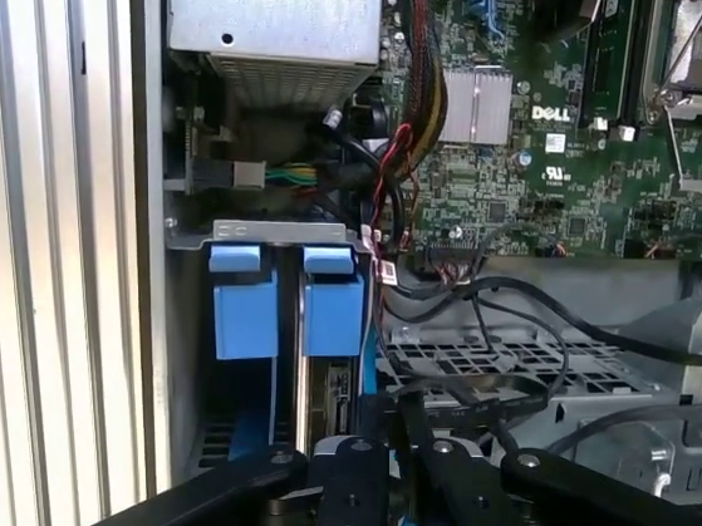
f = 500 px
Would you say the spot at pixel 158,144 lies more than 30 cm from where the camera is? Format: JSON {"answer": false}
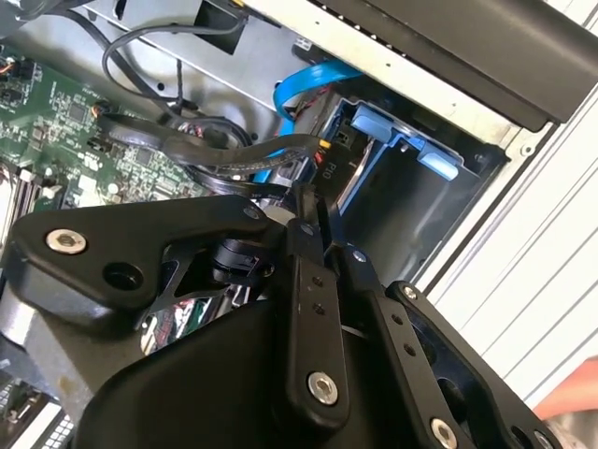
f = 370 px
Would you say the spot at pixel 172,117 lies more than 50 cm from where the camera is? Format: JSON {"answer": false}
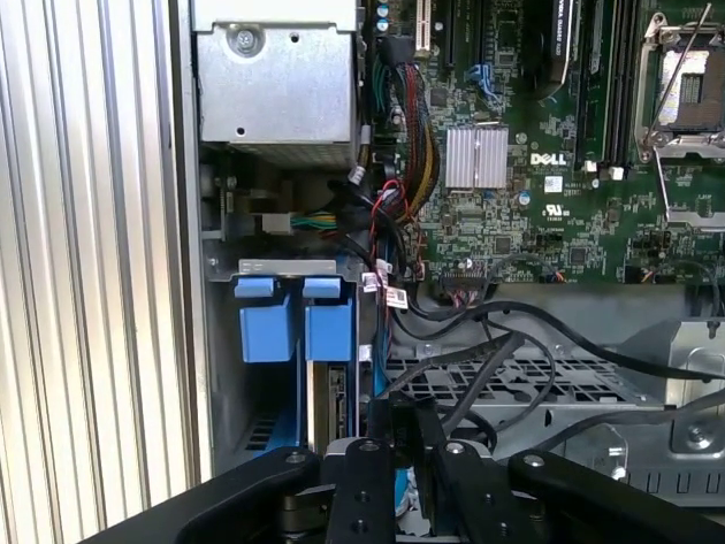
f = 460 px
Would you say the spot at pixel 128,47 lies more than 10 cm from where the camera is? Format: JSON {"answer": true}
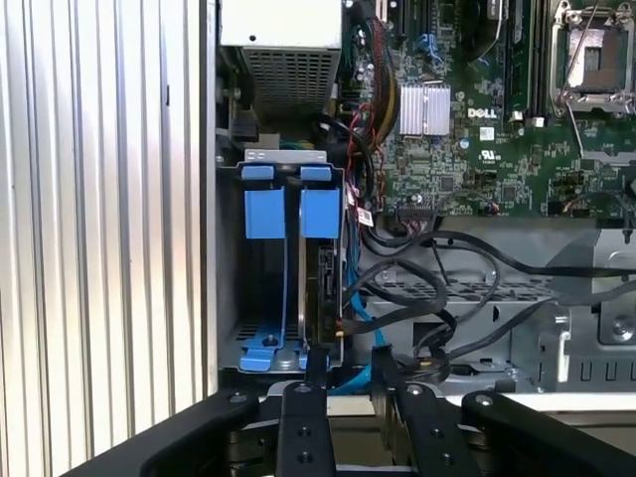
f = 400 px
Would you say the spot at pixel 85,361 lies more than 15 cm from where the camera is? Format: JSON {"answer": true}
